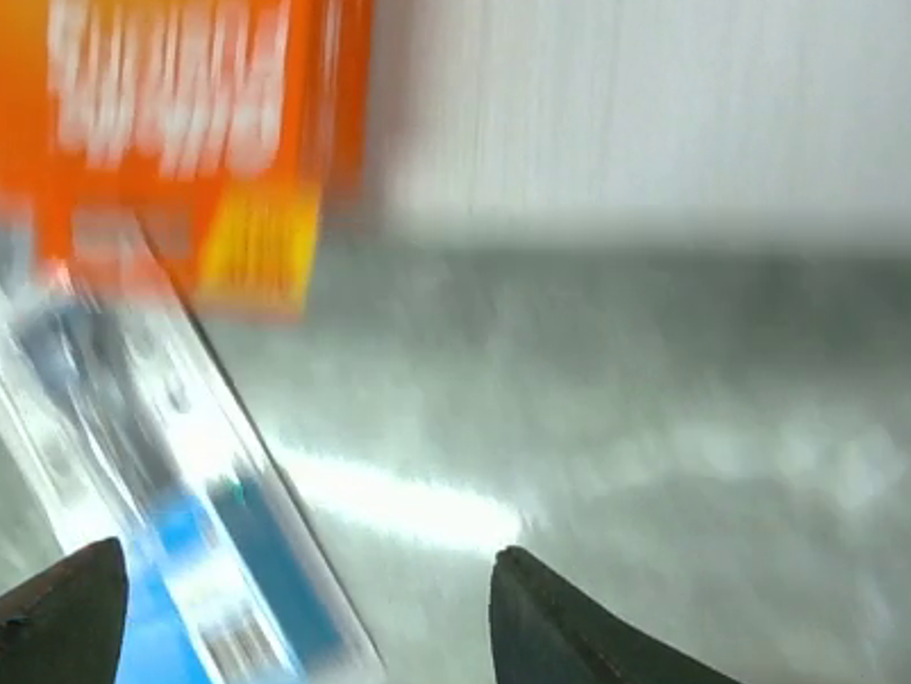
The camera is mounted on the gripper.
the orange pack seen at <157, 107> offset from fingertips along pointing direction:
3.6 in
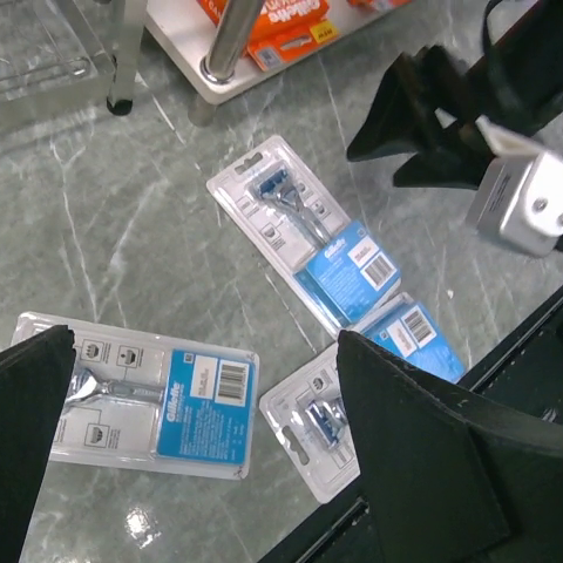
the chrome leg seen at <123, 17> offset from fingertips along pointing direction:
10.7 in
